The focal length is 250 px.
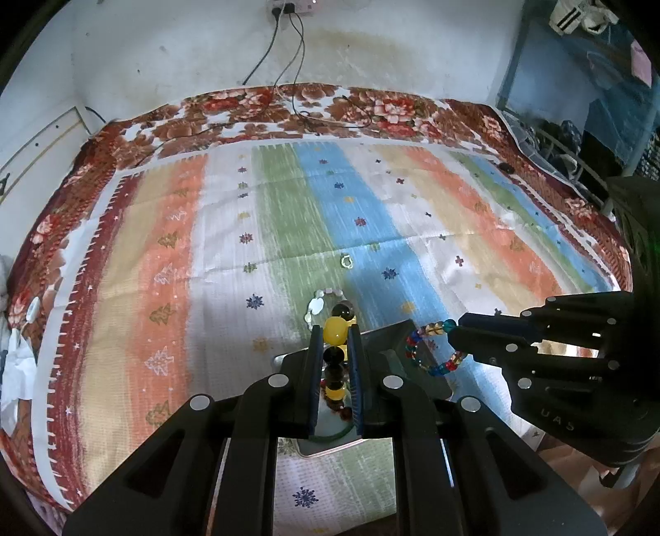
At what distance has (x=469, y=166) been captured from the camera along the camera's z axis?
2.291ft

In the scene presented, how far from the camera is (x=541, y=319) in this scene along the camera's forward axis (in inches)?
4.70

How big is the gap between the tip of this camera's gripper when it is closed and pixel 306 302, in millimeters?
195

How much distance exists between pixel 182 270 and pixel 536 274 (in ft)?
2.096

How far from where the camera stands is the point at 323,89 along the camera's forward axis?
0.817m

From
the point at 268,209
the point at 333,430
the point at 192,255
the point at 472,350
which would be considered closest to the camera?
the point at 472,350

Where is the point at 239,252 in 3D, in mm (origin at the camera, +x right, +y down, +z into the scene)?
(-142, -30, 360)

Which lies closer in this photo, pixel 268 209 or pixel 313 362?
pixel 313 362

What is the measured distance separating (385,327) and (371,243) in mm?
190

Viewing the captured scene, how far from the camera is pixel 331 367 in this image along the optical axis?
11.1 centimetres

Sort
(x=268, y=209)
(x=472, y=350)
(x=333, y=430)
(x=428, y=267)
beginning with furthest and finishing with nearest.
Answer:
(x=268, y=209), (x=428, y=267), (x=333, y=430), (x=472, y=350)

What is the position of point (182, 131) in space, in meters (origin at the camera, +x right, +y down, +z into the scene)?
(-0.496, -0.462, 0.627)

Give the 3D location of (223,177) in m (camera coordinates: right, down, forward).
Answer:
(-0.241, -0.206, 0.487)

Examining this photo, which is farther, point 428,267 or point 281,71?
point 281,71

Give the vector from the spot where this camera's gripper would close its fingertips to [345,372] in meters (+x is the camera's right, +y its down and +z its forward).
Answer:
(0.006, 0.012, -0.019)

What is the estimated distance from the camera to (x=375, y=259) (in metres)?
0.380

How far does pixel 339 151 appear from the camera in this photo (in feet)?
2.006

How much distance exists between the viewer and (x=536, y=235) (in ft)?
1.617

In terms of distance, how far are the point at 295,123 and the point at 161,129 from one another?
1.571ft

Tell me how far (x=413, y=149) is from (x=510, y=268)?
48.7cm

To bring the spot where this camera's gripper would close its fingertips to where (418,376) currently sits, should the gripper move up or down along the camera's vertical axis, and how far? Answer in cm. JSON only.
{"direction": "down", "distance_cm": 7.1}

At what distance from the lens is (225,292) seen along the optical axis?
31.3cm

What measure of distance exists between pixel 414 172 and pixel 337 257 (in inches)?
14.19

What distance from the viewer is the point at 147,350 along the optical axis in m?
0.240

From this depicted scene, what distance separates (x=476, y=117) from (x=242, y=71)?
1075 mm

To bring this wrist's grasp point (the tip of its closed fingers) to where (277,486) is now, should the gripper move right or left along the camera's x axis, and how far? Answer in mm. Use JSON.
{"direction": "left", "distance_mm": 54}

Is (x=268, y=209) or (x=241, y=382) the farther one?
(x=268, y=209)
